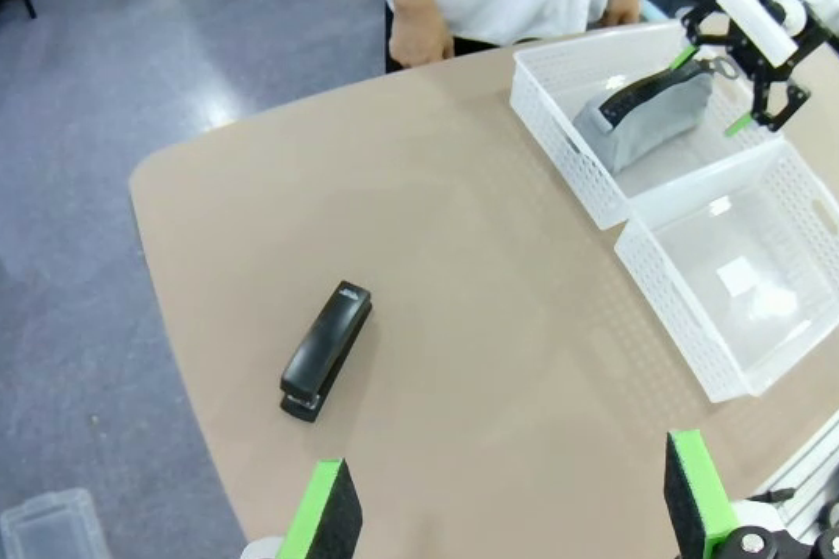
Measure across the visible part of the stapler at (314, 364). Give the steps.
Real span: about 12.0 cm
Opposite edges: (289, 414), (355, 286)
Span in the image = sqrt((355 - 289)^2 + (414 - 286)^2) = 144 px
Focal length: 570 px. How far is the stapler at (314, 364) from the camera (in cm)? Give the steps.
Distance = focal length * real span / span in the image = 570 * 12.0 / 144 = 47.5 cm
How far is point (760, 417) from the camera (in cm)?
52.8
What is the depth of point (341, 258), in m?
0.527
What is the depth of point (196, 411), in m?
0.448
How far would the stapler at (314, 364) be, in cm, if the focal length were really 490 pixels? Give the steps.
Distance = focal length * real span / span in the image = 490 * 12.0 / 144 = 40.8 cm
